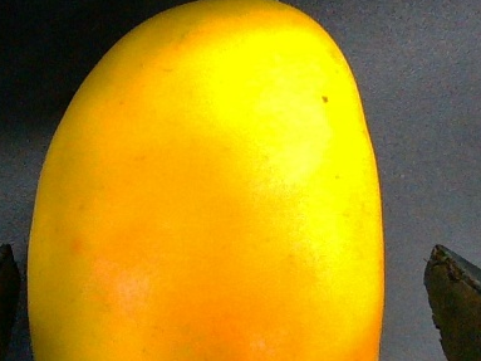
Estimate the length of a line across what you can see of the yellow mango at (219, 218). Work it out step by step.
Physical size: about 5.5 cm
Edge pixels: (34, 218), (381, 218)
Apparent size = 381 - 34 = 347 px
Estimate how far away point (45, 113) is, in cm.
11.6
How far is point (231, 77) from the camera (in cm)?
7.3
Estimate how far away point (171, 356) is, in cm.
6.7
